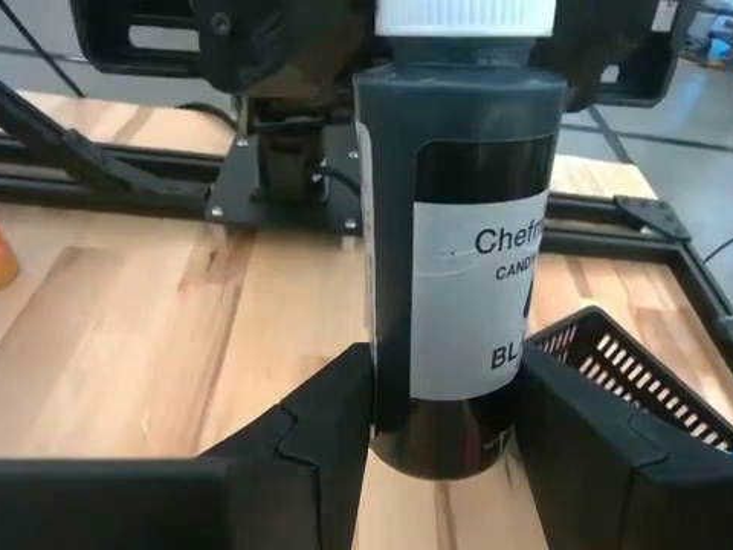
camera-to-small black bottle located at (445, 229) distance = 3.0 inches
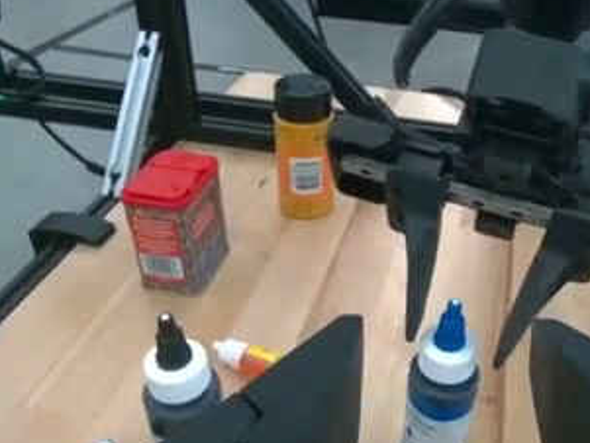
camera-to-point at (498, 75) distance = 10.1 inches
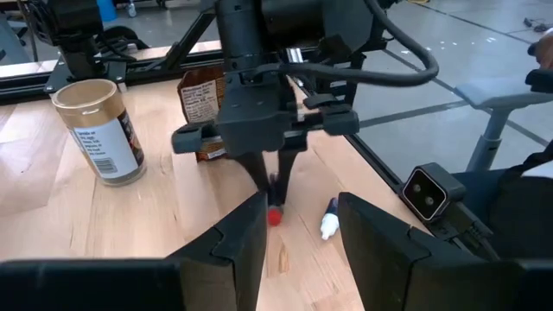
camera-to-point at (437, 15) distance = 154.5 inches
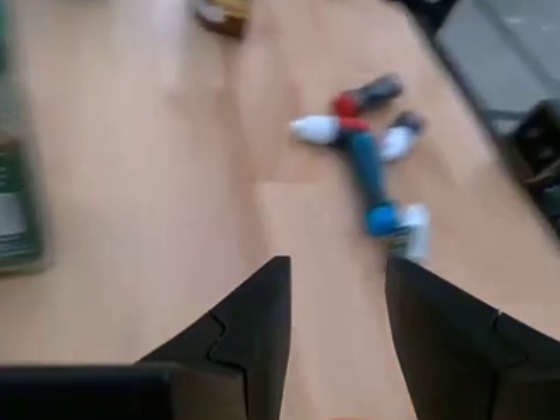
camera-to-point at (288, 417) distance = 7.1 inches
